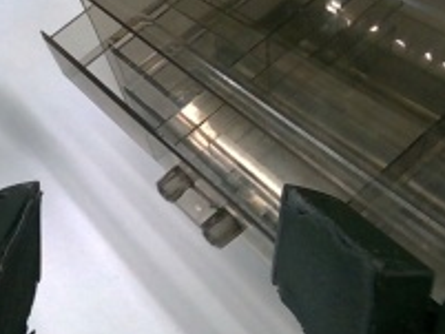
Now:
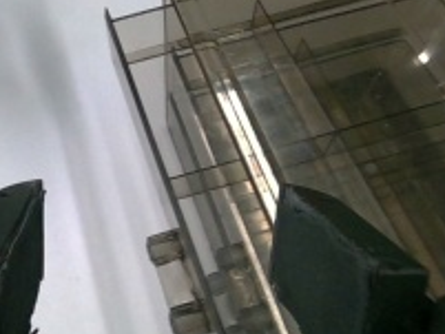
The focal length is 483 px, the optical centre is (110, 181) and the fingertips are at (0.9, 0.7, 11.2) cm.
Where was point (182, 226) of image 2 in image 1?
[182, 160]
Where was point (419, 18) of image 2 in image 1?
out of view
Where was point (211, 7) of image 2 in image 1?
out of view
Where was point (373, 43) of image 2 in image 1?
out of view
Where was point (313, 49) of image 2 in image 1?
[226, 0]
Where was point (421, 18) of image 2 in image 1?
out of view
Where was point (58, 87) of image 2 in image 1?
[28, 131]
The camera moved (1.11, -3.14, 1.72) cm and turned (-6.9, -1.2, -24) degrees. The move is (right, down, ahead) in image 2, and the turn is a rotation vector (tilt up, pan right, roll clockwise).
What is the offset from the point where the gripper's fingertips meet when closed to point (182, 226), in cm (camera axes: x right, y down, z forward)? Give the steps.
Match in image 1: (182, 160)
Lens distortion: small
With the camera's turn undone = (182, 160) rotated by (6.9, 1.2, 24) degrees = (207, 136)
Shift in y = 136 - 226 = -90 px
Pixels from centre = 136 - 181 = -45 px
Depth = (focal length * move down - pixels from centre * move ahead) / shift = (483 * (-3.14) - (-45) * 1.72) / (-90) = (-1516.62 - (-77.4)) / (-90) = -1439.22 / (-90) = 16.0 cm
Right of the camera = (x - centre x) * depth / focal length = (182 - 110) * 16.0 / 483 = 2.4 cm
Down from the camera = (y - centre y) * depth / focal length = (226 - 181) * 16.0 / 483 = 1.5 cm
Offset = (right, down, depth) - fingertips = (2.4, 1.5, 16.0) - (0.9, 0.7, 11.2) = (1.5, 0.8, 4.8) cm
If I closed now, would that point be between the fingertips? no
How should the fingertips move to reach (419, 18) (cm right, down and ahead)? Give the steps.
Match in image 1: out of view, so can't triangulate
Depth by eye: about 23.1 cm
Right of the camera: about 15.0 cm
Down from the camera: about -7.9 cm
Offset = (right, down, depth) - fingertips = (15.0, -7.9, 23.1) - (0.9, 0.7, 11.2) = (14.1, -8.6, 11.9) cm
If I closed now, would that point be between the fingertips? no
